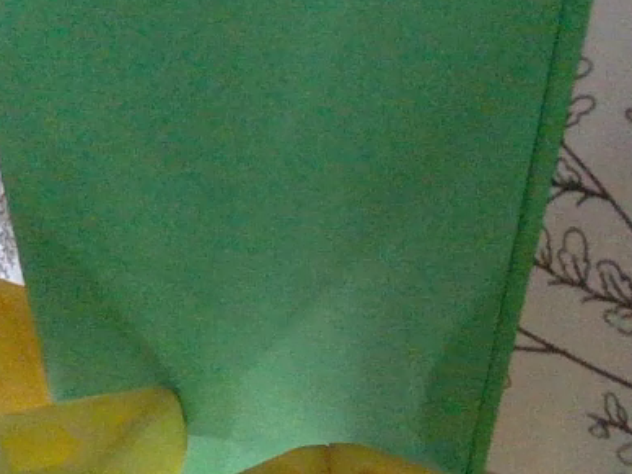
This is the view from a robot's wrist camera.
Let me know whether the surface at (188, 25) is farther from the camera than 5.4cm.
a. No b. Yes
b

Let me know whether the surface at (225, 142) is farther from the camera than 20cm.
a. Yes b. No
b

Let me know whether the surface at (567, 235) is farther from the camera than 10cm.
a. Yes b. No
b

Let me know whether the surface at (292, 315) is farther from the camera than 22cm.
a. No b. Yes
a

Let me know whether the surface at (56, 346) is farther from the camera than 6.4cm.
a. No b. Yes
b

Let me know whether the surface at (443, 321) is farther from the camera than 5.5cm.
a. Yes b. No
a

